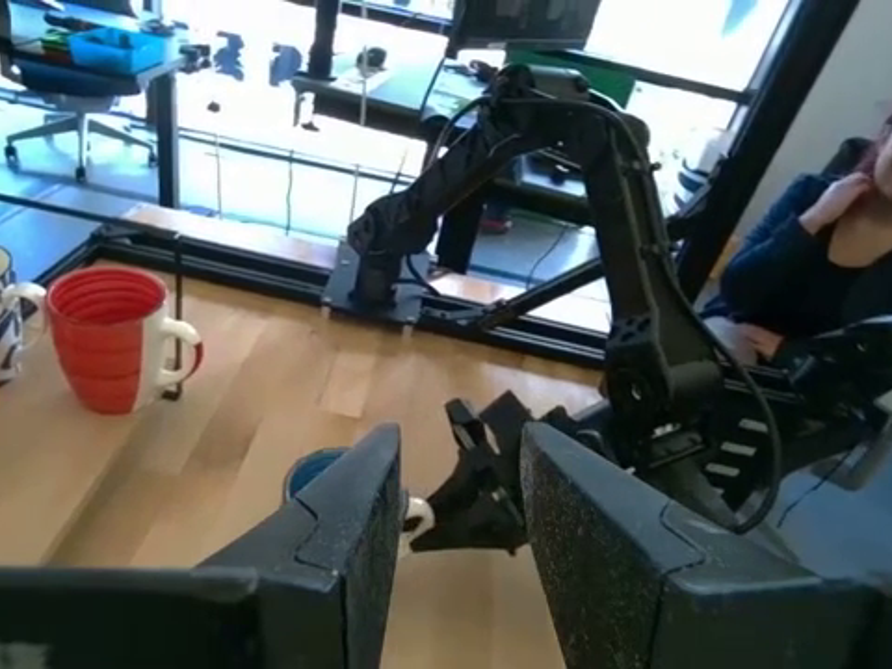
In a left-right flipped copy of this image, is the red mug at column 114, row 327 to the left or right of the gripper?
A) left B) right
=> B
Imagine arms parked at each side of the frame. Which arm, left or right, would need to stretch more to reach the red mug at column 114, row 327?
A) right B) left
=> A
